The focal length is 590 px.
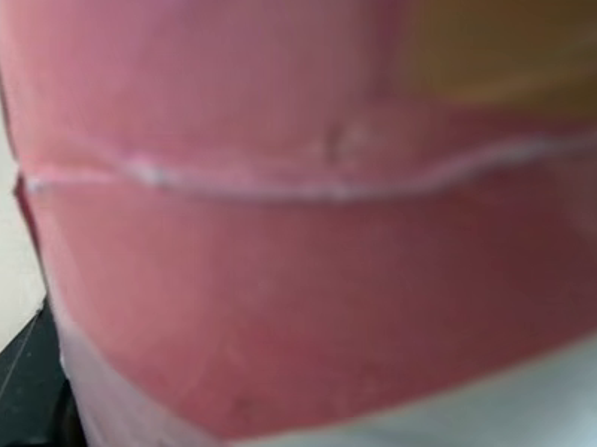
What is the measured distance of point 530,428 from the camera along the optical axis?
0.217ft

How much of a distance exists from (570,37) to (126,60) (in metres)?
0.051

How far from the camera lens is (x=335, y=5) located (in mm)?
63

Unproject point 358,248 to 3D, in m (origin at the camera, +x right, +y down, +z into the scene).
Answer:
(0.007, 0.003, 0.069)

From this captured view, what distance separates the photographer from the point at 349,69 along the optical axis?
0.216 feet

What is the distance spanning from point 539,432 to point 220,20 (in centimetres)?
5.8

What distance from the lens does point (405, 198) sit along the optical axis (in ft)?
0.222

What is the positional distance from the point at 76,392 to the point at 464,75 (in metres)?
0.055

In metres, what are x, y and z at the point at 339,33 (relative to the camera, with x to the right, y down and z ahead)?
(0.004, -0.021, 0.064)

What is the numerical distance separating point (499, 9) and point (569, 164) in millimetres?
19

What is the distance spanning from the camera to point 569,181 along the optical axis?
6.7 cm

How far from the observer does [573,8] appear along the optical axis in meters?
0.063

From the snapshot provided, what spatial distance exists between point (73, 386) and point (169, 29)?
1.68 inches

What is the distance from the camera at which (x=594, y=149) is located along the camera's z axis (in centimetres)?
6.7

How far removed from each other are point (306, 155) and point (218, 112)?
1.2 cm

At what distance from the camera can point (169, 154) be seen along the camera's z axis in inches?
2.91

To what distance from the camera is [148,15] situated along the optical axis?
0.068 m

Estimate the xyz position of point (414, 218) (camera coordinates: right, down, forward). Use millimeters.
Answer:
(13, -1, 68)
